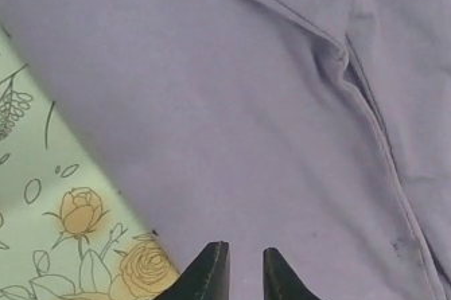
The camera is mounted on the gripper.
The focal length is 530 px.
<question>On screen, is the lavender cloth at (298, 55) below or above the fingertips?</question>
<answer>above</answer>
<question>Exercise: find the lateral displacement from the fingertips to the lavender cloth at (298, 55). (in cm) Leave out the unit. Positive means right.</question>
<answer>2.2</answer>
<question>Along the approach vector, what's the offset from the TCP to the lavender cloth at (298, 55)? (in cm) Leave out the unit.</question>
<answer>10.3</answer>
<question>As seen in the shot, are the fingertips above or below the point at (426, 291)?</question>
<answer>above</answer>
